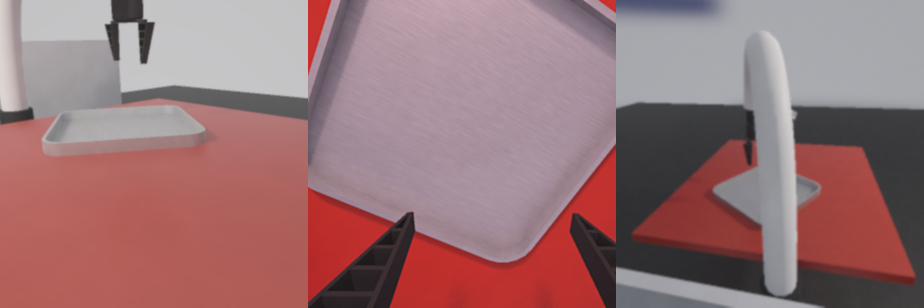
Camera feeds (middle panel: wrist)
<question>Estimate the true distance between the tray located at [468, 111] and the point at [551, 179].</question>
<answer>approximately 13.0 centimetres</answer>
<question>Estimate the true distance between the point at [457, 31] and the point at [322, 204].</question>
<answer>approximately 25.7 centimetres</answer>
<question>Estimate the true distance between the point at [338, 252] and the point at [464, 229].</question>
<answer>approximately 17.2 centimetres</answer>
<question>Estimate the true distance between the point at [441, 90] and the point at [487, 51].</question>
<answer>approximately 6.0 centimetres</answer>
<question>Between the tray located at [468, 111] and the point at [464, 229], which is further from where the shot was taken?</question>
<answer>the point at [464, 229]</answer>
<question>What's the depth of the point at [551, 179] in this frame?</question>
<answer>approximately 31.1 centimetres</answer>
